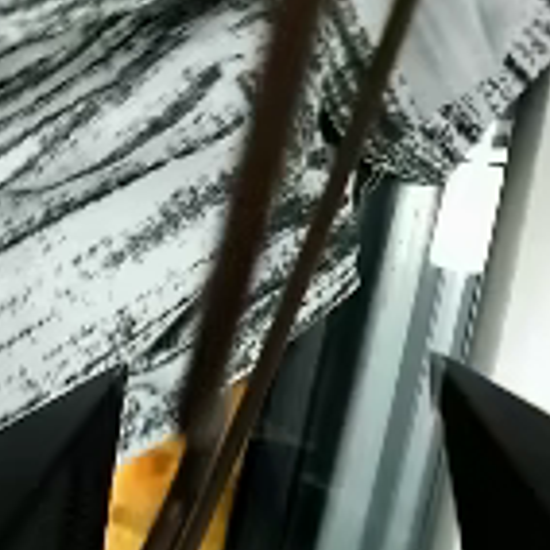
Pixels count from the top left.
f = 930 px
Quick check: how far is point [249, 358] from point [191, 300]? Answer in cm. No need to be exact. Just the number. 3
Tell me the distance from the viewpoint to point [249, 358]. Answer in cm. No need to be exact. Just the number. 25
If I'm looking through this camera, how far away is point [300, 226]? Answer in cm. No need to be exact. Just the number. 26
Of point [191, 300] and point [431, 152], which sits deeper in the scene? point [431, 152]
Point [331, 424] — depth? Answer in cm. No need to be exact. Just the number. 29
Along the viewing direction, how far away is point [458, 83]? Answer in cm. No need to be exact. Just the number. 26
